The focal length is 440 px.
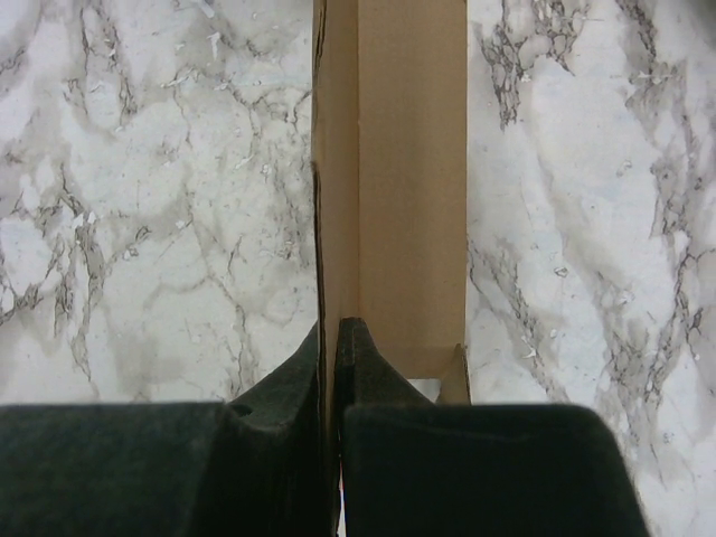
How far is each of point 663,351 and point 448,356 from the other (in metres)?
0.178

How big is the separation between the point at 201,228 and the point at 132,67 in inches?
5.00

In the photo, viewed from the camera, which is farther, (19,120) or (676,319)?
(19,120)

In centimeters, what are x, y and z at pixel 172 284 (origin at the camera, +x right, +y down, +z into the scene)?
(-13.4, 1.0, 31.4)

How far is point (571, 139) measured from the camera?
0.952 ft

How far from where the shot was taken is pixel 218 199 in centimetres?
31.0

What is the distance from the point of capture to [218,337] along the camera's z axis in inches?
12.30

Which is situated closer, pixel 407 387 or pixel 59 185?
pixel 407 387

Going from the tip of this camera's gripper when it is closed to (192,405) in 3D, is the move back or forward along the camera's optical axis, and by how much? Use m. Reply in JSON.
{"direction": "back", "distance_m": 0.115}

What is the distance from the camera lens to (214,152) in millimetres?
310

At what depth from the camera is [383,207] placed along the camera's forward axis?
19.8 cm

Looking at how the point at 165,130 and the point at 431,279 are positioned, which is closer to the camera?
the point at 431,279

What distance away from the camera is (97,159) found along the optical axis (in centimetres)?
31.7

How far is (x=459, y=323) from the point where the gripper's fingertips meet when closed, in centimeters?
7.8

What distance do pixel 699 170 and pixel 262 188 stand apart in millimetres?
291

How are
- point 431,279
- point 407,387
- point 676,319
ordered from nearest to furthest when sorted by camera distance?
point 407,387 → point 431,279 → point 676,319

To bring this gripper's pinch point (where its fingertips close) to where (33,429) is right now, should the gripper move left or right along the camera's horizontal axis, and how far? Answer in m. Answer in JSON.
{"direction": "left", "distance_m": 0.018}

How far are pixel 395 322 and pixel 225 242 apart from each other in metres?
0.160

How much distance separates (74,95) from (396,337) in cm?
29.7

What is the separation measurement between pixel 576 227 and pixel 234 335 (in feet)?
0.805

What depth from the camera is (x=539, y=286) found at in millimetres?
294

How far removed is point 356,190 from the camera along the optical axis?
0.193m

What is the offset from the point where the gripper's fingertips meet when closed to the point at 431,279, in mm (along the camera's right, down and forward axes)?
(40, -14, 54)

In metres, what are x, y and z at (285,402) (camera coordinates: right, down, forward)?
(-0.013, 0.023, 0.077)

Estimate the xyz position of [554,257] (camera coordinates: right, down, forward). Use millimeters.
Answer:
(130, -8, 293)

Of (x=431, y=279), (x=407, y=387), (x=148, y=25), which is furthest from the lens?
(x=148, y=25)

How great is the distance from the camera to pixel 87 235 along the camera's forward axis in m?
0.319
